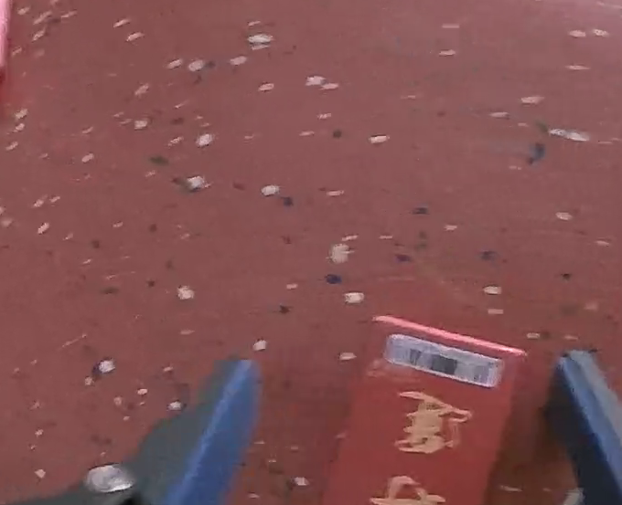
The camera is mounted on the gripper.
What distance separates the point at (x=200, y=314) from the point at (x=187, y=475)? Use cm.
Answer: Just about 6.2 cm.
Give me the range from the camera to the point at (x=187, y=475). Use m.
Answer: About 0.082 m from the camera.
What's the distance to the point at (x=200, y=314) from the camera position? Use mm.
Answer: The depth is 140 mm.
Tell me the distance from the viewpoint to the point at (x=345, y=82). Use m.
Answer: Roughly 0.138 m.
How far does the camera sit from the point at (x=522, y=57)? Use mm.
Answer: Its depth is about 125 mm.
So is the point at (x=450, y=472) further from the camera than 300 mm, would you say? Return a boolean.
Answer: false
